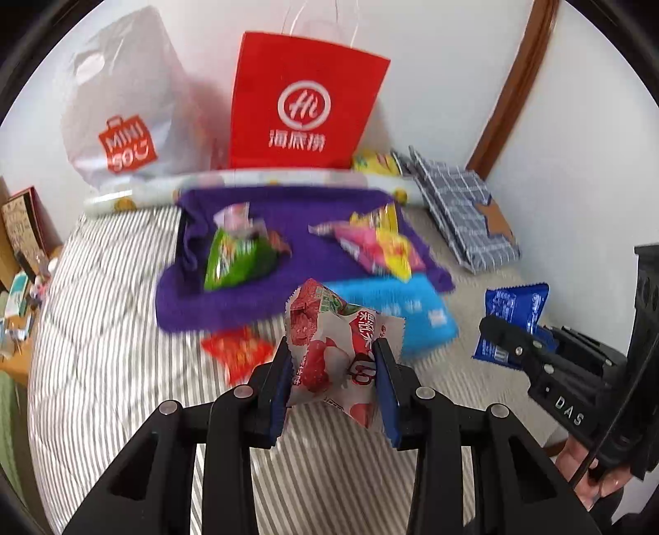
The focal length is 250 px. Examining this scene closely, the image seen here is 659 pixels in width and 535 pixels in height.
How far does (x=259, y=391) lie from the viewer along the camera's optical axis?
7.6 cm

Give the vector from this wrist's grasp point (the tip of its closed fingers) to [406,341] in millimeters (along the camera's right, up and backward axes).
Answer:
(66, -21, -89)

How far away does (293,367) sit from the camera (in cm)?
10.7

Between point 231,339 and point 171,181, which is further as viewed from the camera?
point 171,181

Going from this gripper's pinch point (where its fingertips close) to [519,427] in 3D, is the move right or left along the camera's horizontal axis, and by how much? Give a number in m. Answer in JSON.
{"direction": "right", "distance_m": 0.055}

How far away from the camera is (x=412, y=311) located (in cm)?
24.1

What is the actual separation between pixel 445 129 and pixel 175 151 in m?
0.64

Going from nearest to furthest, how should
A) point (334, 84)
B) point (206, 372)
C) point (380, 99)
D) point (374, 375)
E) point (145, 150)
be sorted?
1. point (374, 375)
2. point (206, 372)
3. point (145, 150)
4. point (334, 84)
5. point (380, 99)

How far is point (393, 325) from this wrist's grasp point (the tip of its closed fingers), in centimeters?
3.9

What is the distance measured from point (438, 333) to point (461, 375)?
0.306ft

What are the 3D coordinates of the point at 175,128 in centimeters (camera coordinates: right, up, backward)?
(-22.7, 21.5, -25.9)

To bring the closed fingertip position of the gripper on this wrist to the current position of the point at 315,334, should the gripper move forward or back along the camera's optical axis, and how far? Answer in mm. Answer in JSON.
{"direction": "back", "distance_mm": 22}

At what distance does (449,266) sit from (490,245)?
0.442ft

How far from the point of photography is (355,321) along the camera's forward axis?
122mm

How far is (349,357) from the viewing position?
0.11 meters

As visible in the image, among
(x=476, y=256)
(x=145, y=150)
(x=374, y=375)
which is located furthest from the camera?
(x=476, y=256)

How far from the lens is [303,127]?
1.181 feet

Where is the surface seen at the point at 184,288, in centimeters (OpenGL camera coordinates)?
(-15.2, -0.8, -22.3)

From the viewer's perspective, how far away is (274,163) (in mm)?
399

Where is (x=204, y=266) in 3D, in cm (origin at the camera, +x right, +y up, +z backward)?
(-15.3, 1.6, -27.1)

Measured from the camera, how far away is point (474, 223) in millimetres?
482

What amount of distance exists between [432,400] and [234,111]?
419 mm

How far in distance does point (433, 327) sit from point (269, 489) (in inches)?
8.57

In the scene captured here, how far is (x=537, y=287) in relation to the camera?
0.13 metres

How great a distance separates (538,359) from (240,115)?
448 mm

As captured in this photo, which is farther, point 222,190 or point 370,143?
point 370,143

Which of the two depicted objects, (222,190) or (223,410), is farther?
(222,190)
